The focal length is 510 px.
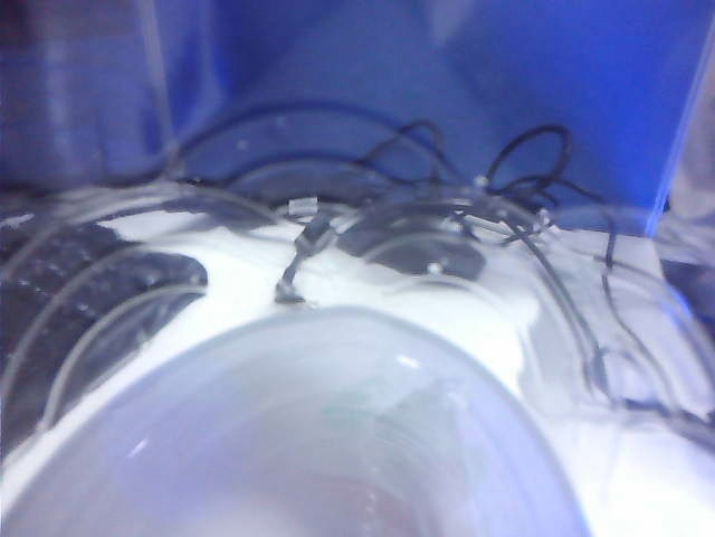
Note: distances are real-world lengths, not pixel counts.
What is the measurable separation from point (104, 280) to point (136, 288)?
0.02 m

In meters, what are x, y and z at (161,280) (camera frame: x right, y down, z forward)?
(-0.118, 0.006, 0.293)

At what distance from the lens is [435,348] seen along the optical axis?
0.911ft

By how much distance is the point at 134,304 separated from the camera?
27.2 centimetres

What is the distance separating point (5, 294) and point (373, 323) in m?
0.19

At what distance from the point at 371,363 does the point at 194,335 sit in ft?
0.32

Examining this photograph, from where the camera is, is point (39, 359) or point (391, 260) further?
point (391, 260)

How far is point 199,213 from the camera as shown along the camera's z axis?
413 mm

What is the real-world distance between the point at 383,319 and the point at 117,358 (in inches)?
5.54

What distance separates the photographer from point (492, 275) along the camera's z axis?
1.134 ft

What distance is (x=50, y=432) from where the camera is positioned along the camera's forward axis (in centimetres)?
21.6

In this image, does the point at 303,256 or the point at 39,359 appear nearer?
the point at 39,359

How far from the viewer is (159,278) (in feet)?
0.96

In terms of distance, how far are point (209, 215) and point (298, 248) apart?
9.6cm

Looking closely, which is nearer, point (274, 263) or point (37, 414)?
point (37, 414)

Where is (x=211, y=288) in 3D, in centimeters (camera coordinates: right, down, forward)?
(-9.7, 1.1, 31.8)

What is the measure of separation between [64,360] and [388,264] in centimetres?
19.8

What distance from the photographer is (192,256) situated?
0.35 meters

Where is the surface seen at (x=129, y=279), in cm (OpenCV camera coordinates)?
(-13.4, 0.5, 28.7)

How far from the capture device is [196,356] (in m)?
0.26

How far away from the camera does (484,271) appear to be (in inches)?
13.76
